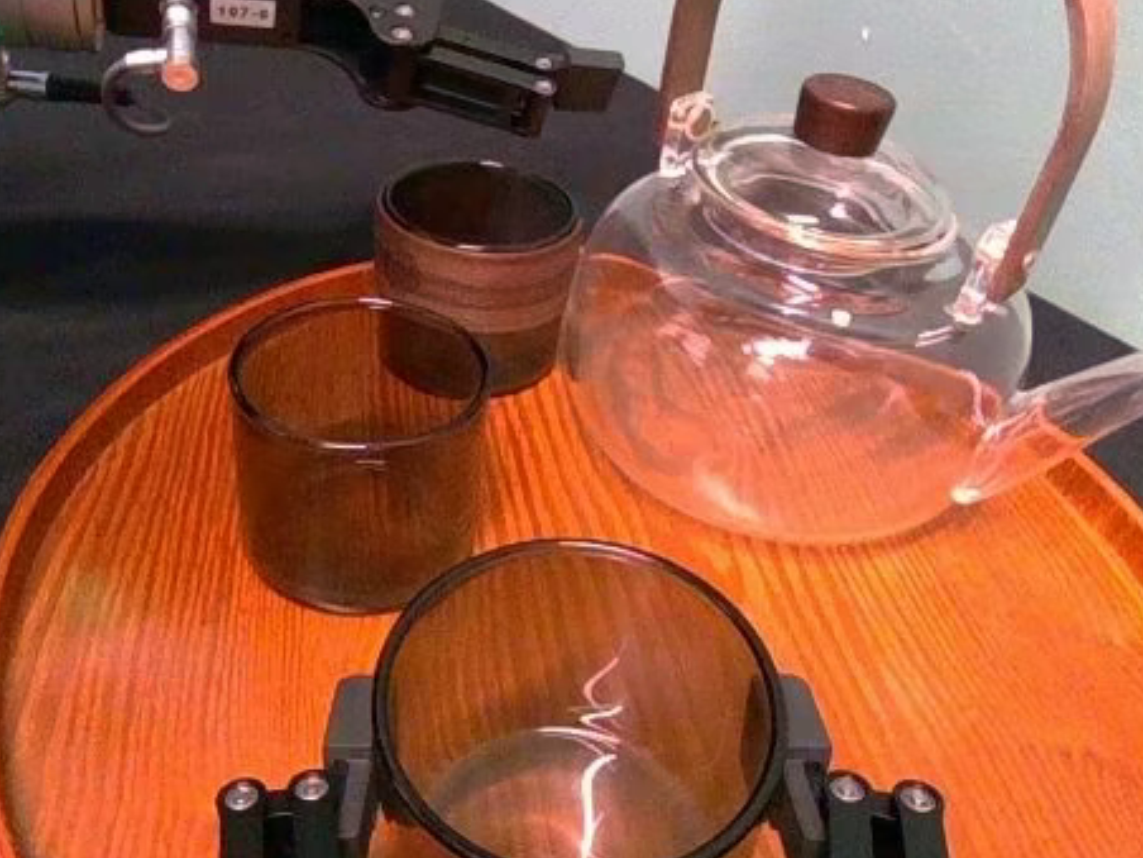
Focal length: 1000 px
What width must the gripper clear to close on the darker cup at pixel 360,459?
About 0.060 meters, judging by the image.

